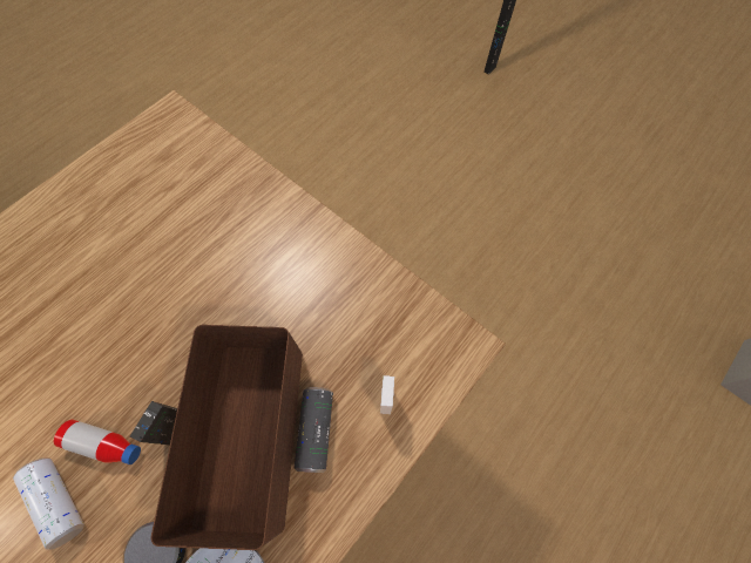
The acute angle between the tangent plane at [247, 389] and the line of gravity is 90 degrees.
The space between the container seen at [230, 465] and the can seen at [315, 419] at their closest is 1.0cm.
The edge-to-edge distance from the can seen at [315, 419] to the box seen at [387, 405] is 8.5cm.
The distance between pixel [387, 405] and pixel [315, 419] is 13.6cm.
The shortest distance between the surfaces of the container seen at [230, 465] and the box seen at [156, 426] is 3.4cm.
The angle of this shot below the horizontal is 67 degrees.
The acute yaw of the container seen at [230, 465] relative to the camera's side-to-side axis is 88 degrees.
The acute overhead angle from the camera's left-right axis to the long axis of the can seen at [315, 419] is 87 degrees.
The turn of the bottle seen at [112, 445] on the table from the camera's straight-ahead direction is 75 degrees.
